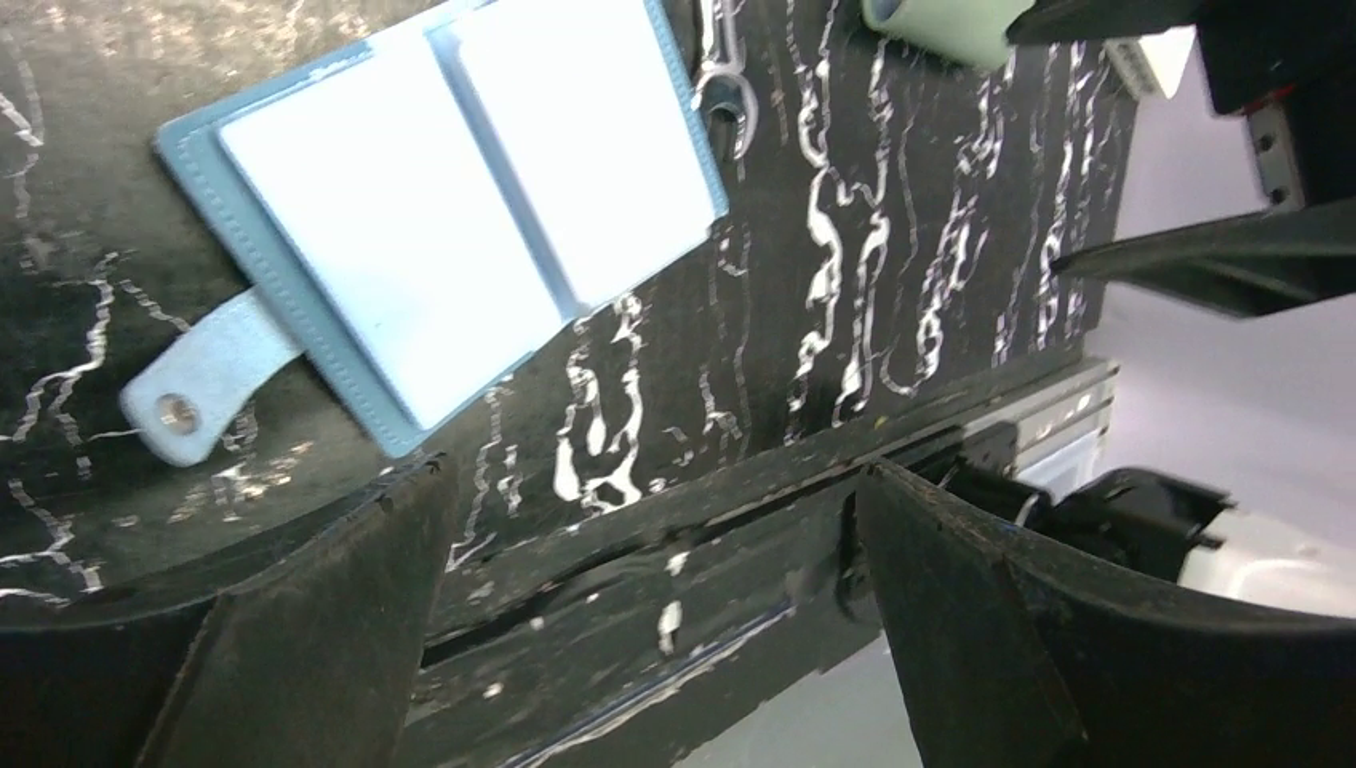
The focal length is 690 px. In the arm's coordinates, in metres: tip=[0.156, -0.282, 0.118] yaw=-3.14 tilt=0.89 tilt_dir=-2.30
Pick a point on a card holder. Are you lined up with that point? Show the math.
Card holder: pixel (435, 208)
Going straight down, the gripper lands at: (470, 387)
Error right in the picture ≈ -0.007 m
Error up in the picture ≈ 0.055 m
Picture right, in the arm's axes = (cos(yaw), sin(yaw)) = (cos(-3.14), sin(-3.14)) = (-1.000, -0.002)
Picture up, in the arm's axes = (-sin(yaw), cos(yaw)) = (0.002, -1.000)
Move = error right * picture right + error up * picture up = -0.007 * (-1.000, -0.002) + 0.055 * (0.002, -1.000) = (0.007, -0.055) m
Goal = tip + move = (0.156, -0.282) + (0.007, -0.055) = (0.163, -0.337) m
Length of the move = sqrt(0.007^2 + (-0.055)^2) = 0.055 m
Lined up (within 0.02 m)? 0.055 >= 0.02, so no
